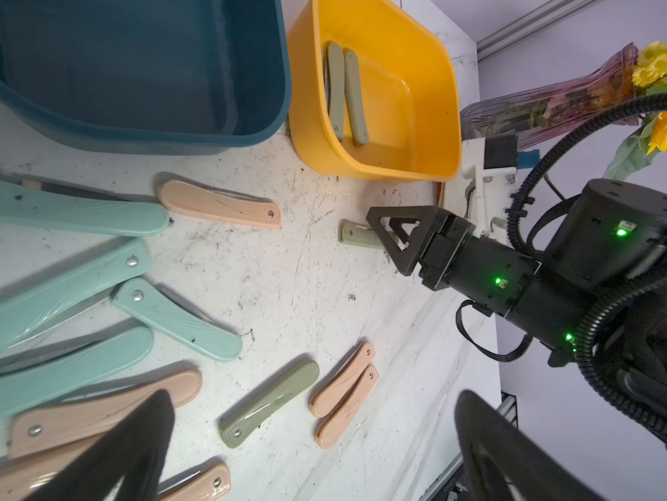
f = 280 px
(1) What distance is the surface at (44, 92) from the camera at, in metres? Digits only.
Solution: 0.153
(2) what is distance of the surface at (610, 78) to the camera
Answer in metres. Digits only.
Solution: 0.378
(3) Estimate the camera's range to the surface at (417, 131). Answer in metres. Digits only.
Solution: 0.418
